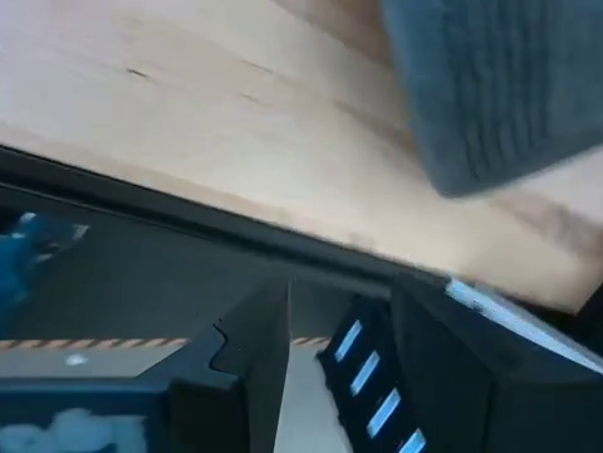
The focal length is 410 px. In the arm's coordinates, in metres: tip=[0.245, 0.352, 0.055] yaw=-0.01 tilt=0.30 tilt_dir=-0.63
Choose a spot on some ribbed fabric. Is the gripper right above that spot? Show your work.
Ribbed fabric: pixel (523, 69)
Spot straight below the gripper: (302, 200)
Offset right in the picture ≈ 0.058 m
Offset up in the picture ≈ 0.052 m
Picture right, in the arm's axes = (cos(yaw), sin(yaw)) = (cos(-0.01), sin(-0.01)) = (1.000, -0.010)
Picture up, in the arm's axes = (-sin(yaw), cos(yaw)) = (0.010, 1.000)
Move = offset right * picture right + offset up * picture up = 0.058 * (1.000, -0.010) + 0.052 * (0.010, 1.000) = (0.059, 0.051) m
Goal = tip + move = (0.245, 0.352) + (0.059, 0.051) = (0.304, 0.403) m
Distance to move = sqrt(0.059^2 + 0.051^2) = 0.078 m
Lined up (within 0.02 m)? 0.078 >= 0.02, so no
